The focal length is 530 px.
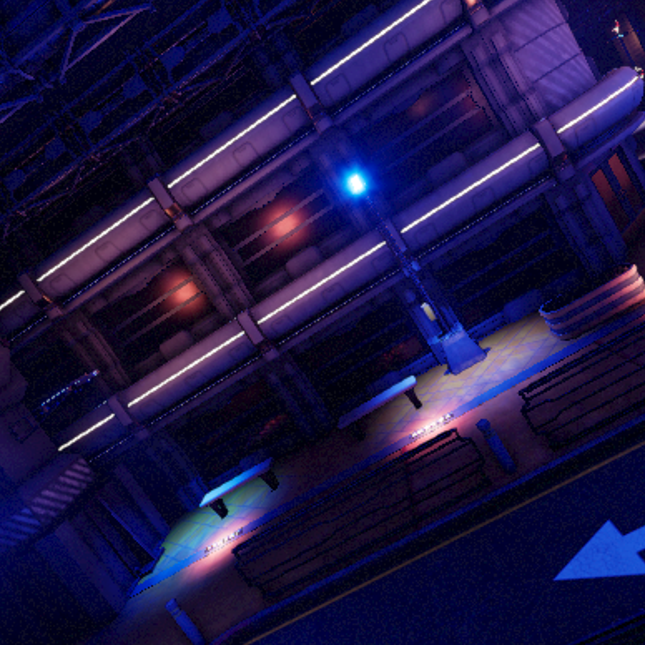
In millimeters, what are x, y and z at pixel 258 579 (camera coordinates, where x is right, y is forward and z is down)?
(-1359, 11128, 5446)

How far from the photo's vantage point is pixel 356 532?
34.7 feet

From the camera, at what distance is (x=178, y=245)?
53.9ft

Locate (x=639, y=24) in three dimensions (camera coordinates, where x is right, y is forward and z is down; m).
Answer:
(21.72, 37.37, -20.44)

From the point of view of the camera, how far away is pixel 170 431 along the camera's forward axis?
17.8m

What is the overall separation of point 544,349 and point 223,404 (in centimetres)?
1009

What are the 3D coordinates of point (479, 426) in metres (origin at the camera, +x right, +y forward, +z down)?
(2.72, 9.25, 1.81)

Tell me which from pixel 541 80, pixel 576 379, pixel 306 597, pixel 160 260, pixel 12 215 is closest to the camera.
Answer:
pixel 306 597

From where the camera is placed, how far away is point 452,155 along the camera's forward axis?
15.6 meters

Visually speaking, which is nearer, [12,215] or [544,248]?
[12,215]

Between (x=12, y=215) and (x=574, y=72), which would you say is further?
(x=574, y=72)

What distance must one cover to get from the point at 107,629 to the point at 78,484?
4.30 m

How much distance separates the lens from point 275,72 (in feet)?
49.9

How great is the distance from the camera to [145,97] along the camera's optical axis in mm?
12811

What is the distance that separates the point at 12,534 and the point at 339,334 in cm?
1074

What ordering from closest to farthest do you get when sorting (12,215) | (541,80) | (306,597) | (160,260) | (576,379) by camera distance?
1. (306,597)
2. (576,379)
3. (12,215)
4. (541,80)
5. (160,260)

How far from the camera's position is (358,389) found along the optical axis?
1741cm

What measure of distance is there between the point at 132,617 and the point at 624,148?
19.9 m

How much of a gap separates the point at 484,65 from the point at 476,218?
416 cm

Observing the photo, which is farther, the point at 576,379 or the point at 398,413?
the point at 398,413

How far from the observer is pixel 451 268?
650 inches

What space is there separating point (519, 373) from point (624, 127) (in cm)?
813

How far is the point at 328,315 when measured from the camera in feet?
52.9
